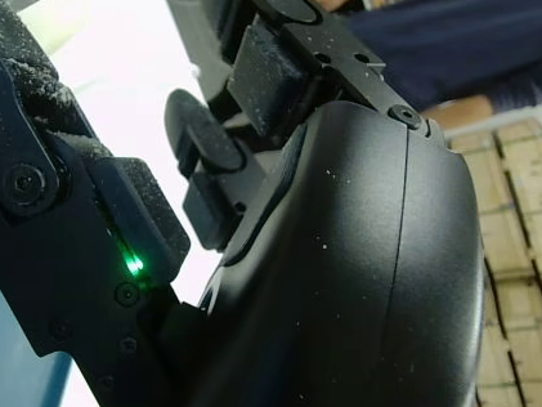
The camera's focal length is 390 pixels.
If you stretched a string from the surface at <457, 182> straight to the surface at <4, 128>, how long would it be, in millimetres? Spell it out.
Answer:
eighty-four millimetres
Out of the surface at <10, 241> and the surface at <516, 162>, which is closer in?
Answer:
the surface at <10, 241>
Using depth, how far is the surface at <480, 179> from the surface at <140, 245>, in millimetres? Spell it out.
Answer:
three thousand two hundred two millimetres
